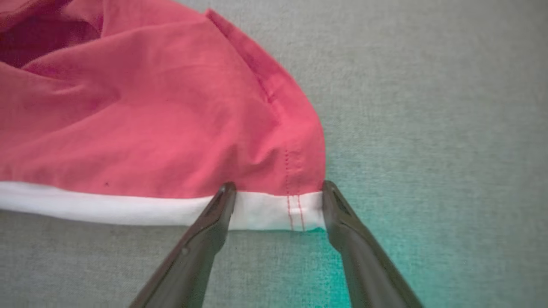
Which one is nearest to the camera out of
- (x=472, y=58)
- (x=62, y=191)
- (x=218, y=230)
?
(x=218, y=230)

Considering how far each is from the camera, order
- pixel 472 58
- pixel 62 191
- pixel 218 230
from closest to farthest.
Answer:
pixel 218 230
pixel 62 191
pixel 472 58

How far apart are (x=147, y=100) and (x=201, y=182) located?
60 mm

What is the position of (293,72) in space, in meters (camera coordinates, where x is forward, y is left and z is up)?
(0.131, -0.012, 0.062)

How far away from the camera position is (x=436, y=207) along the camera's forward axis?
103mm

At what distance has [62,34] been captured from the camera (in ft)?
0.436

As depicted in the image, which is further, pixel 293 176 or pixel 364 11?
pixel 364 11

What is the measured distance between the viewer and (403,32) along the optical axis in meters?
0.140

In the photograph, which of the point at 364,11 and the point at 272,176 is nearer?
the point at 272,176

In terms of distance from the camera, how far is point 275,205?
10.0 cm

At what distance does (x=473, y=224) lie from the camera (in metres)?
0.100

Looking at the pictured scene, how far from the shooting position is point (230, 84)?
9.9cm

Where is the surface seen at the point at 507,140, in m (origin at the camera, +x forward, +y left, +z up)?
(0.110, -0.128, 0.017)

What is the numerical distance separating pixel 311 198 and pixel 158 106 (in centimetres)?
9.5

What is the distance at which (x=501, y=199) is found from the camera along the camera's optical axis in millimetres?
102

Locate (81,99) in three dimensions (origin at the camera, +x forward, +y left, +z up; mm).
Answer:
(119, 112, 42)

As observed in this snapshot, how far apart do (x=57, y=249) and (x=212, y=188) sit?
3.77 inches

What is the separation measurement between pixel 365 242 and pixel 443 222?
5.9 cm

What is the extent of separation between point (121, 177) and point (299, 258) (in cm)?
9.5

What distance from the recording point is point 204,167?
0.100 m

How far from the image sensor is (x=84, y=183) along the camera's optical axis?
0.104 meters

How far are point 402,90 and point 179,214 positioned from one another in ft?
0.461

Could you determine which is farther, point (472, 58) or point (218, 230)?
point (472, 58)
